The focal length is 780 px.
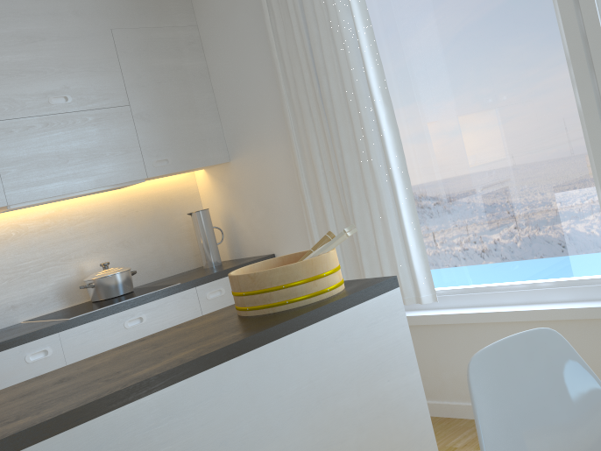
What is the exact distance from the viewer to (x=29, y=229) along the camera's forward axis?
4261mm

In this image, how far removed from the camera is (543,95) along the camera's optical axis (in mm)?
3294

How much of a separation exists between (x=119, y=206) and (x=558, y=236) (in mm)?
2549

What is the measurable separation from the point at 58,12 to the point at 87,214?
1.13 metres

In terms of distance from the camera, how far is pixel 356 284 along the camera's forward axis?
2648 millimetres

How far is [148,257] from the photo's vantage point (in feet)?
15.5

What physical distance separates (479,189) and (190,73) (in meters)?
1.95

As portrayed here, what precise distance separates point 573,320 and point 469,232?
657mm

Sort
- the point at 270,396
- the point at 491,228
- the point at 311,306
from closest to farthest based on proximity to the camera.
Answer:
the point at 270,396, the point at 311,306, the point at 491,228

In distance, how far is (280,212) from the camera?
452 centimetres

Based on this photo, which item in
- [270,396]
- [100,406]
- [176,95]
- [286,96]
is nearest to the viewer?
[100,406]

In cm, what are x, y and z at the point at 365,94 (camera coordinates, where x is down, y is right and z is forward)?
(-65, 32, 381)

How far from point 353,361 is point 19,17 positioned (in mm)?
2651

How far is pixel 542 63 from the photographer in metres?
3.26

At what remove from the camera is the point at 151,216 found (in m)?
4.78

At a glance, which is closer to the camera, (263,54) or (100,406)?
(100,406)

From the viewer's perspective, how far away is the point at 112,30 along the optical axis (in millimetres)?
4299

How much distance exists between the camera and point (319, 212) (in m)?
4.19

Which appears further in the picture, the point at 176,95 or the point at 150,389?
the point at 176,95

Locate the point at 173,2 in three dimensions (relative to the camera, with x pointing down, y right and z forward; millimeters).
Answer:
(-1334, -755, 4604)

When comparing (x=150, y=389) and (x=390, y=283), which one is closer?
(x=150, y=389)

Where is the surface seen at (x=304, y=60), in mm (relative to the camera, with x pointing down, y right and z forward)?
(-864, 21, 4037)

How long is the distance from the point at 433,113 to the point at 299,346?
1.81 meters
